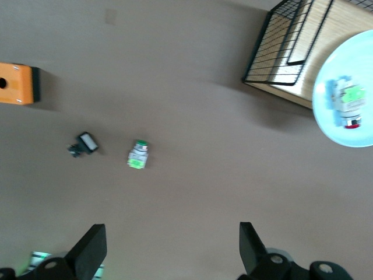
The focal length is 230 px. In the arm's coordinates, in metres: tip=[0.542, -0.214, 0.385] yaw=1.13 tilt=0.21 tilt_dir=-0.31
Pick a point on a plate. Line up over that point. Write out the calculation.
Plate: at (355, 57)
Where the gripper would land: (179, 121)
Offset right in the image ≈ 0.288 m
Offset up in the image ≈ 0.128 m
Image right, in the arm's axes = (cos(yaw), sin(yaw)) = (cos(1.13), sin(1.13)) = (0.427, 0.904)
Image up, in the arm's axes = (-sin(yaw), cos(yaw)) = (-0.904, 0.427)
Move = offset right × image right + offset up × image up = 0.288 × (0.427, 0.904) + 0.128 × (-0.904, 0.427) = (0.007, 0.315) m
Goal = tip + move = (0.542, -0.214) + (0.007, 0.315) = (0.549, 0.101) m
Distance to move = √(0.007² + 0.315²) = 0.315 m
Lined up before the move (within 0.02 m)? 0.315 ≥ 0.02, so no
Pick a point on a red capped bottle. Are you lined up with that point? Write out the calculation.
Red capped bottle: at (348, 105)
Where the gripper would land: (179, 121)
Offset right in the image ≈ 0.270 m
Offset up in the image ≈ 0.056 m
Image right, in the arm's axes = (cos(yaw), sin(yaw)) = (cos(1.13), sin(1.13)) = (0.427, 0.904)
Image up, in the arm's axes = (-sin(yaw), cos(yaw)) = (-0.904, 0.427)
Move = offset right × image right + offset up × image up = 0.270 × (0.427, 0.904) + 0.056 × (-0.904, 0.427) = (0.065, 0.268) m
Goal = tip + move = (0.542, -0.214) + (0.065, 0.268) = (0.607, 0.054) m
Distance to move = √(0.065² + 0.268²) = 0.276 m
Lined up (within 0.02 m)? 0.276 ≥ 0.02, so no
